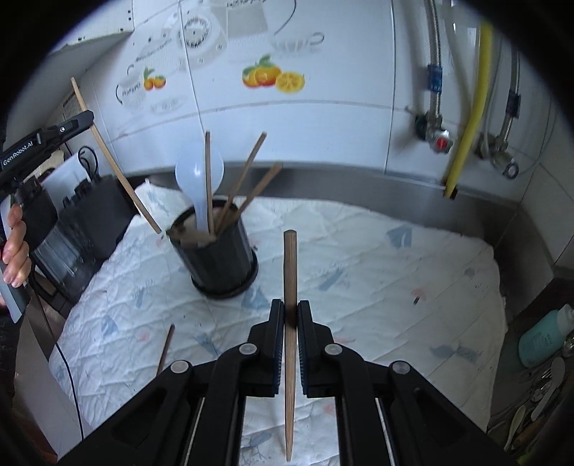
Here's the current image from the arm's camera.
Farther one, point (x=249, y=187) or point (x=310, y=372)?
point (x=249, y=187)
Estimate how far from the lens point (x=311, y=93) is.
273 mm
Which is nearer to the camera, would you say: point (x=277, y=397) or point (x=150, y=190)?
point (x=277, y=397)
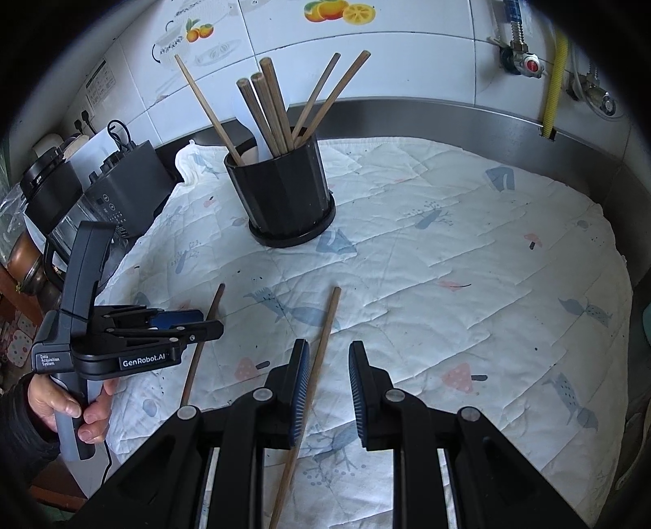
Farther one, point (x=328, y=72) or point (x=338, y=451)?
point (x=328, y=72)
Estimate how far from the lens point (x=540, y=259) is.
209 mm
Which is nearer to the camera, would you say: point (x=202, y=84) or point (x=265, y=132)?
point (x=265, y=132)
